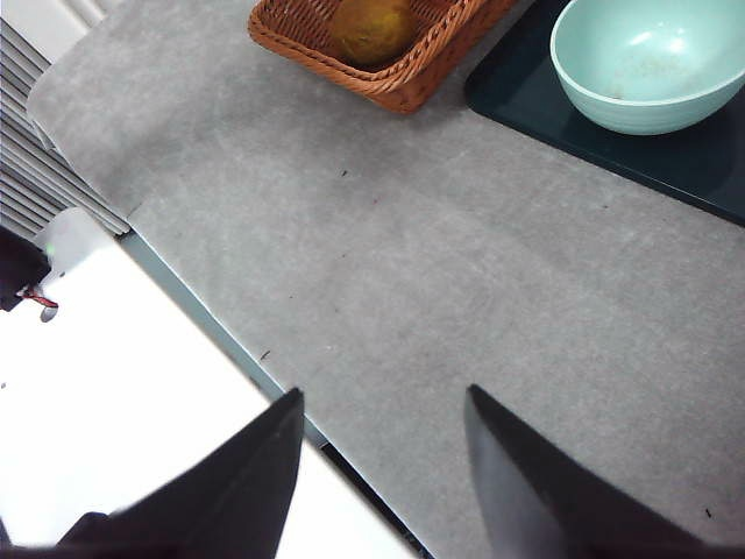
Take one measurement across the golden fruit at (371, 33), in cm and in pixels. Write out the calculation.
True size ≈ 7.1 cm
Edges: (330, 33), (414, 33)
Size in pixels = 414 − 330 = 84 px
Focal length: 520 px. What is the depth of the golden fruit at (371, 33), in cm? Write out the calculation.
Depth = focal length × true size ÷ size in pixels = 520 × 7.1 ÷ 84 = 44.0 cm
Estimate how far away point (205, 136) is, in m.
0.504
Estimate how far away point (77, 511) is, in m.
0.368
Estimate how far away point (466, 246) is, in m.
0.357
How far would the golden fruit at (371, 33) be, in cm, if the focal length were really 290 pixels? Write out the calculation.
Depth = focal length × true size ÷ size in pixels = 290 × 7.1 ÷ 84 = 24.5 cm
